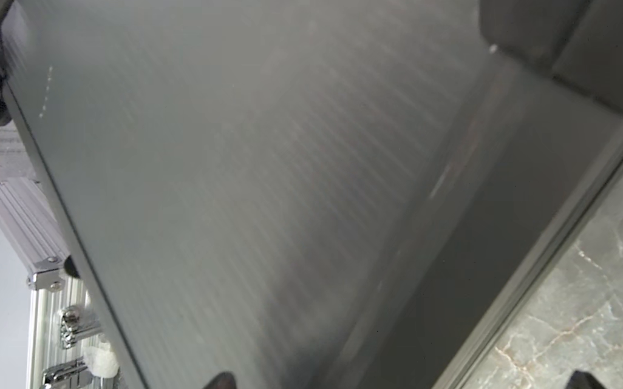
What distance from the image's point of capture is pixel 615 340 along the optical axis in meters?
0.130

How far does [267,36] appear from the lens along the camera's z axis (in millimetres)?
93

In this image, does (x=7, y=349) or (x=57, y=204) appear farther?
(x=7, y=349)

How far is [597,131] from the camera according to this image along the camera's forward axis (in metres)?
0.053

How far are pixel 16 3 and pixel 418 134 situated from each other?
0.251 meters

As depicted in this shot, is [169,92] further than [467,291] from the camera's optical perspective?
Yes

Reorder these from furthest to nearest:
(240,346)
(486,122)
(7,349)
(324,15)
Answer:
(7,349)
(240,346)
(324,15)
(486,122)

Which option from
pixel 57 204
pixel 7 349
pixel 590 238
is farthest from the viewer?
pixel 7 349

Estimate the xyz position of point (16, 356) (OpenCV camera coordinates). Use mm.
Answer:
(-249, 130, 432)

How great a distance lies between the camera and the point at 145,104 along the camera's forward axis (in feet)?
0.453

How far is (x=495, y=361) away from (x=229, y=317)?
11.5 centimetres

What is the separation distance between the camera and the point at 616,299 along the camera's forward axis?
0.128 metres

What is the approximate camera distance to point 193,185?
4.76 inches

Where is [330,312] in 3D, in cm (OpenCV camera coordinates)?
(0.5, 2.2, 8.6)

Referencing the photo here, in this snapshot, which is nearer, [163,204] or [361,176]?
[361,176]

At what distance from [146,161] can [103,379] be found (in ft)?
1.182

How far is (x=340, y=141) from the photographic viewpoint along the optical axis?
79 millimetres

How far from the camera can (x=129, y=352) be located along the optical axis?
0.160 m

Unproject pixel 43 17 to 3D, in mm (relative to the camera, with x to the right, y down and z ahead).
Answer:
(-115, -74, 206)

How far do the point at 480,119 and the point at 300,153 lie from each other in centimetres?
4.1

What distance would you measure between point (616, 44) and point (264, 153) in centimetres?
7.2

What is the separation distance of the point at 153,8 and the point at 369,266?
0.100 metres

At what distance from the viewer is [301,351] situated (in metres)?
0.093
